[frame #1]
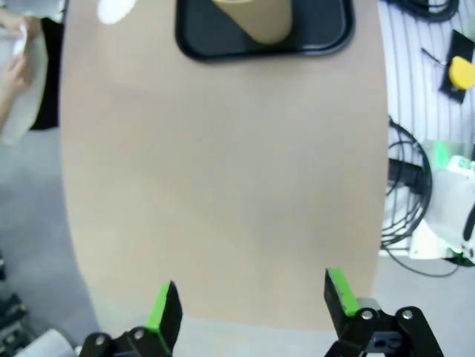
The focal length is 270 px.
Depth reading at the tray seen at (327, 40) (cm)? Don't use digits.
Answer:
Thirty-two centimetres
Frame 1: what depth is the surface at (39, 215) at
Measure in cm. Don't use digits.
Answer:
One hundred seventy-nine centimetres
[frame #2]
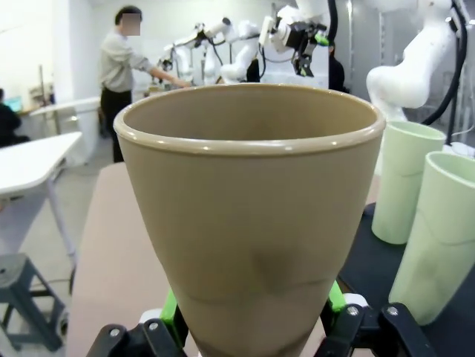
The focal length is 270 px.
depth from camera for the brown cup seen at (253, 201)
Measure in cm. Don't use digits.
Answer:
Five centimetres
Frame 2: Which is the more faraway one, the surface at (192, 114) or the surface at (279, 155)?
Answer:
The surface at (192, 114)
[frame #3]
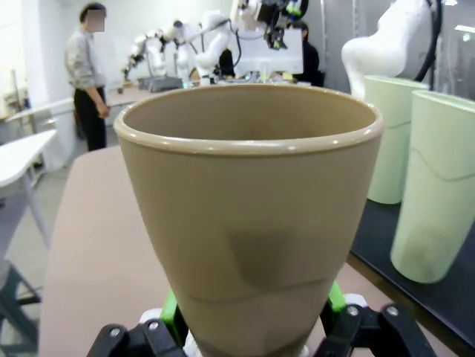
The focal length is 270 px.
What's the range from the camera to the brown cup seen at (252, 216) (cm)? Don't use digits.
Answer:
Six centimetres
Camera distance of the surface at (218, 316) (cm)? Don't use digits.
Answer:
Eight centimetres
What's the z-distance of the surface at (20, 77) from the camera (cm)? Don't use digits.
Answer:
Two hundred sixty-one centimetres
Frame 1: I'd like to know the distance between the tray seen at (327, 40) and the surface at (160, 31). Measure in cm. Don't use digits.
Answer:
Twenty-six centimetres
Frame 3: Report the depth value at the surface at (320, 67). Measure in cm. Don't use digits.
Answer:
Three hundred sixty-two centimetres
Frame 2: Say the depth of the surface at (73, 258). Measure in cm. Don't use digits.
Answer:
Ninety-six centimetres
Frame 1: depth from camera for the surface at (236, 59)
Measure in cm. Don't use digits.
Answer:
Thirty-six centimetres
